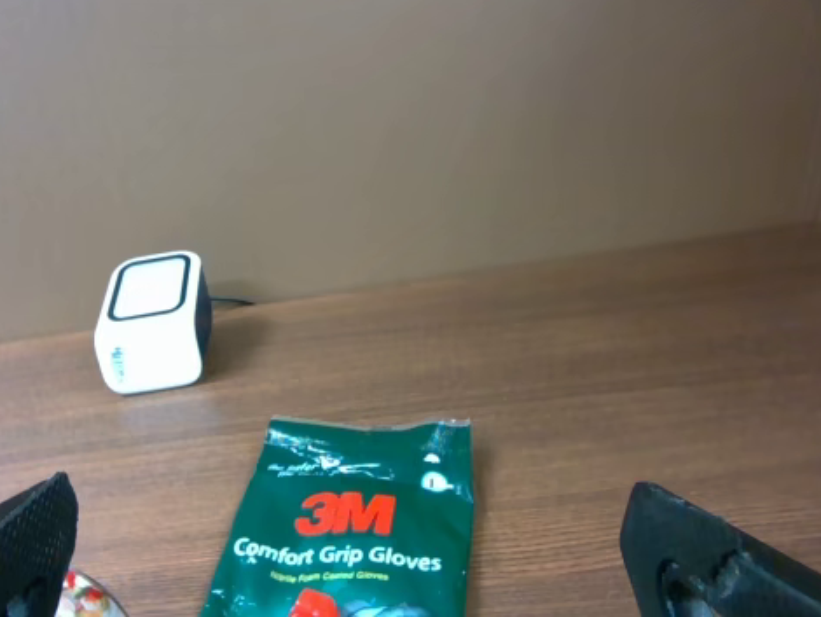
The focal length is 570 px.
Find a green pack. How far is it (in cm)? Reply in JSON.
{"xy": [348, 546], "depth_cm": 29.6}
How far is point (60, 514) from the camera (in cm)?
9.0
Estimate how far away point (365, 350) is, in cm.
51.4
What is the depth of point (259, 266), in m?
0.625
